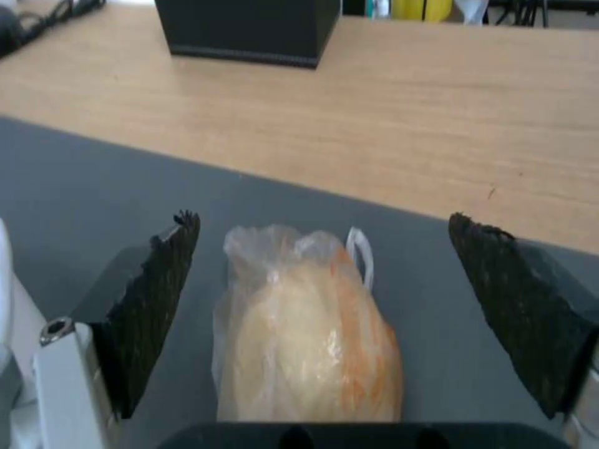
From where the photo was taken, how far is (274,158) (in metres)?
0.257

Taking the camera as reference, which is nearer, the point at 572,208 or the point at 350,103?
the point at 572,208

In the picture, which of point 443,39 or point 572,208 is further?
point 443,39

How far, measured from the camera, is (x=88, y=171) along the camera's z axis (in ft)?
0.881

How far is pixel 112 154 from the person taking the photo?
278 millimetres

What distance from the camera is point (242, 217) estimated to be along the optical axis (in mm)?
223

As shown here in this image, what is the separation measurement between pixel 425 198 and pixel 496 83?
153 mm

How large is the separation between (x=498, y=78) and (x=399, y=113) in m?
0.111

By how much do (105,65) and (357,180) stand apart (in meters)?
0.350

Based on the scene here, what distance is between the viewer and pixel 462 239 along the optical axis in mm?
115

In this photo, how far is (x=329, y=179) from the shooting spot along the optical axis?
238 mm

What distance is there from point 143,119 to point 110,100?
6.2 centimetres

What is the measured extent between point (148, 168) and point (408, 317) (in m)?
0.227

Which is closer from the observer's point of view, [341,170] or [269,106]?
[341,170]

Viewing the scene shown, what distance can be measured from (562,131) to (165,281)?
30.9 cm

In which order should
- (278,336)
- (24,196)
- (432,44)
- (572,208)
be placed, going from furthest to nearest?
(432,44) → (24,196) → (572,208) → (278,336)

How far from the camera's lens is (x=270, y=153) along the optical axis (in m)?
0.262

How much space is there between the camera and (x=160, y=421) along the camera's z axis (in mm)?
155

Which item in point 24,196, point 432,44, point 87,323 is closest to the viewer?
point 87,323

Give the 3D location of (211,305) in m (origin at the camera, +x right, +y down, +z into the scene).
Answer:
(-0.054, 0.037, 0.187)

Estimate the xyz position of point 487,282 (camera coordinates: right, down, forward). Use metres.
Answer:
(0.063, 0.014, 0.101)

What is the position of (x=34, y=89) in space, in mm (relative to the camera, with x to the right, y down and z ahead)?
(-320, -124, 364)

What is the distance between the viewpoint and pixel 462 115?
267mm
